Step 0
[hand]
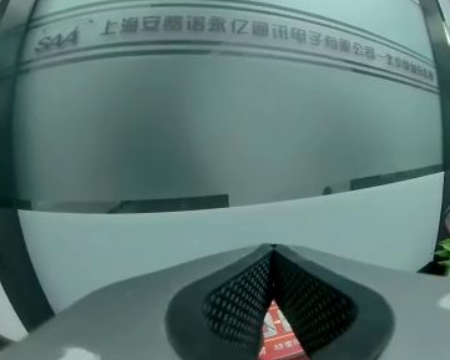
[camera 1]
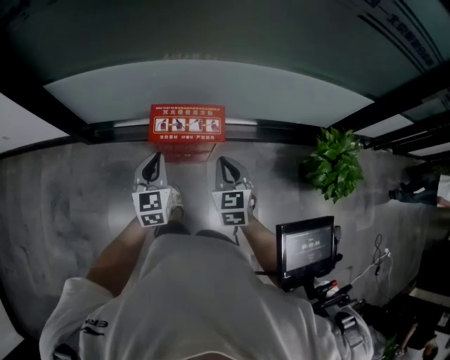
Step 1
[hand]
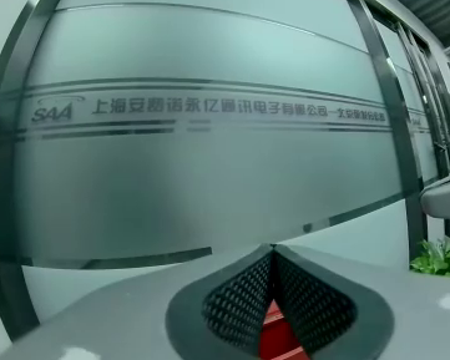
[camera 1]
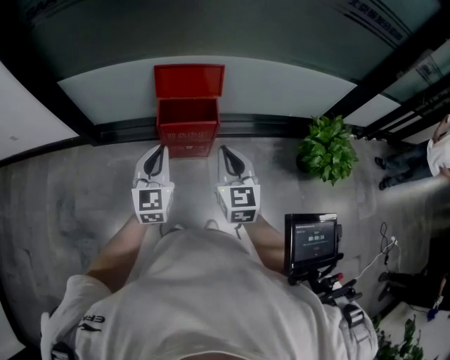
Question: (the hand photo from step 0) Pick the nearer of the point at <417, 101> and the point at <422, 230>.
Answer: Measured from the camera, the closer of the point at <417, 101> and the point at <422, 230> is the point at <417, 101>.

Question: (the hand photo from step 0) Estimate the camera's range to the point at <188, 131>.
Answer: The point at <188, 131> sits 0.499 m from the camera.

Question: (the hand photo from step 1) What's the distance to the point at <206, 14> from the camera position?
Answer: The point at <206, 14> sits 0.682 m from the camera.

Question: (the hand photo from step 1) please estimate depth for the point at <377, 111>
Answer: The point at <377, 111> has a depth from the camera of 0.867 m.

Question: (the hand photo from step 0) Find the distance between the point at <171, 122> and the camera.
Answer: The z-distance from the camera to the point at <171, 122> is 0.492 m.

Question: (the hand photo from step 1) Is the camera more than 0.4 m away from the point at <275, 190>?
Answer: Yes

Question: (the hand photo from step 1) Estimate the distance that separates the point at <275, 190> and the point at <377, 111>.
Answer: In the real scene, the point at <275, 190> and the point at <377, 111> are separated by 0.881 m, point to point.

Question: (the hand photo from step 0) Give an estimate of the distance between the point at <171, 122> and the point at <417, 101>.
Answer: The 3D distance between the point at <171, 122> and the point at <417, 101> comes to 1.048 m.

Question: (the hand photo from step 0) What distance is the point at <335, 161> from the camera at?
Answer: The point at <335, 161> lies at roughly 0.549 m from the camera.

